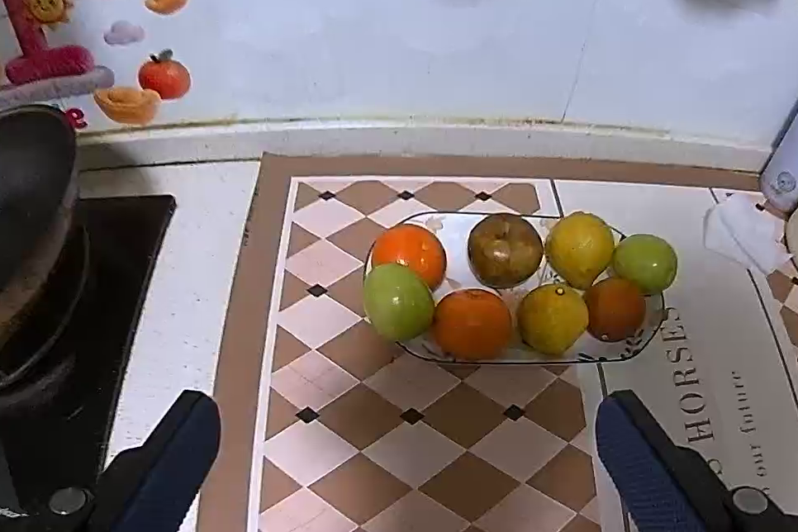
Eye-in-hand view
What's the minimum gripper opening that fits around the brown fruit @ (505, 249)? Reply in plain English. The physical width of the brown fruit @ (505, 249) comes out to 6.7 cm.
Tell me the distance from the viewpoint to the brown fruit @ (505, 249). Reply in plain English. The brown fruit @ (505, 249) has a depth from the camera of 42.0 cm.
